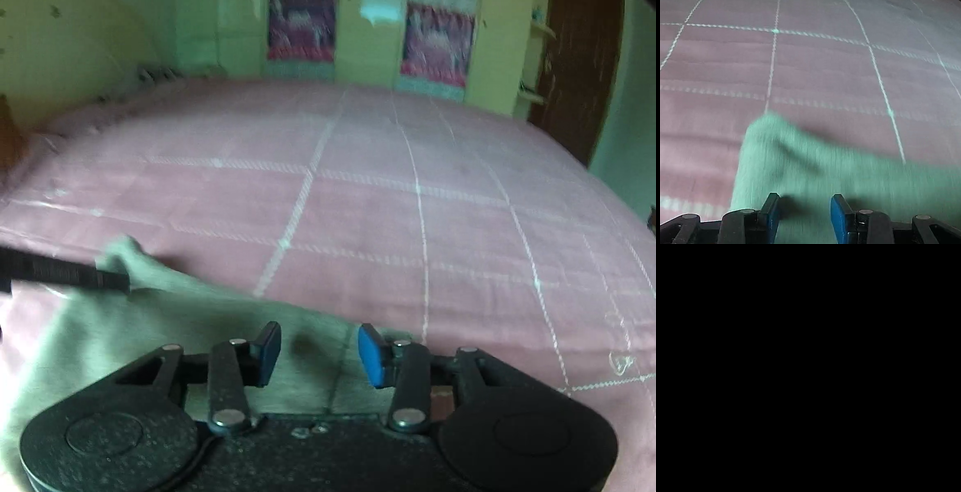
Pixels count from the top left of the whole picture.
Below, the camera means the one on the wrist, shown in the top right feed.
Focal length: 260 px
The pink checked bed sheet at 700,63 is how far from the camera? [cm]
30.3
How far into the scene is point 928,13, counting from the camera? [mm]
678
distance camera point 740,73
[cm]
30.3
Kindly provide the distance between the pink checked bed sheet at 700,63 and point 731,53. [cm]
4.7
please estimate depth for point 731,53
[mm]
330
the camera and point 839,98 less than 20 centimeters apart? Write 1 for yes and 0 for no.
0
